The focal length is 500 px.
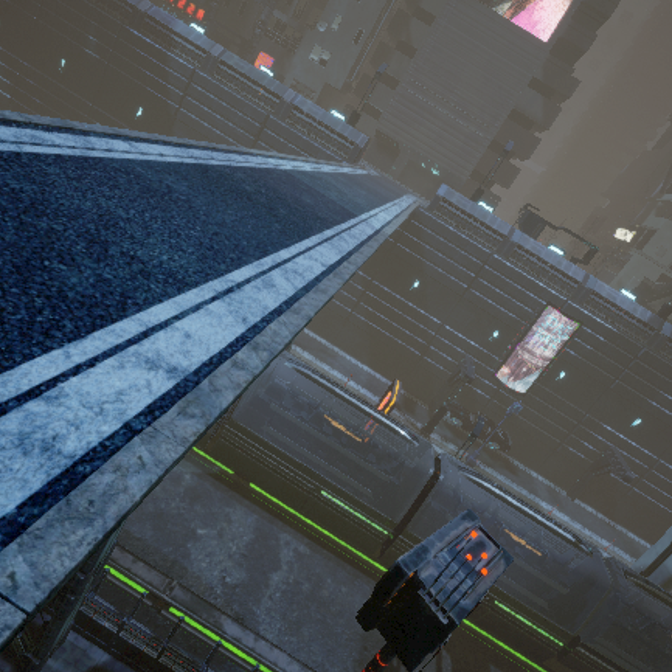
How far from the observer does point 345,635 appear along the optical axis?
19.0 m

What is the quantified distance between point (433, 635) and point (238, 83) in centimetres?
3497

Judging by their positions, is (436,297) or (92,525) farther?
(436,297)

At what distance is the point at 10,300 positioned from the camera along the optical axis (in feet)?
11.7

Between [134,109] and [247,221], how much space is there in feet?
109

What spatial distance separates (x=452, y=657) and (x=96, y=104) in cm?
4025

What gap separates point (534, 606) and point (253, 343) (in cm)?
2174

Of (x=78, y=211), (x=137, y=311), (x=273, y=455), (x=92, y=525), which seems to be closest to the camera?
(x=92, y=525)

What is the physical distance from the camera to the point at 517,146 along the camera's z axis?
142 feet

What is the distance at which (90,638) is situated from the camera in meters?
13.6

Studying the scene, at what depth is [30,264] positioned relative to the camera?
405 centimetres

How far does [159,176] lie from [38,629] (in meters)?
12.2

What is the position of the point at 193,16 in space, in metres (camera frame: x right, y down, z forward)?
(-12.87, -29.02, 43.61)

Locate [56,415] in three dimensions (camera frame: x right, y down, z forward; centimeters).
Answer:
(-160, 44, 296)

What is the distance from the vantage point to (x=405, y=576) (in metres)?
7.54

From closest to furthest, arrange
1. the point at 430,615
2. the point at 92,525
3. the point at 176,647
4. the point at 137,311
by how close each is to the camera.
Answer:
the point at 92,525
the point at 137,311
the point at 430,615
the point at 176,647

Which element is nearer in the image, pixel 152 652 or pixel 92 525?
pixel 92 525

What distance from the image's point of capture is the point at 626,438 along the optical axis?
3509 cm

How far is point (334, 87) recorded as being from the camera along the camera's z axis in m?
44.4

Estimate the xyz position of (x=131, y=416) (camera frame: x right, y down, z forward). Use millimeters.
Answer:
(-1313, 507, 3292)

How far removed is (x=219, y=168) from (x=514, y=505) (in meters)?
17.2

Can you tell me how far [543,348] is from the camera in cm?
3448

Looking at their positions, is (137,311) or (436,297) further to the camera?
(436,297)
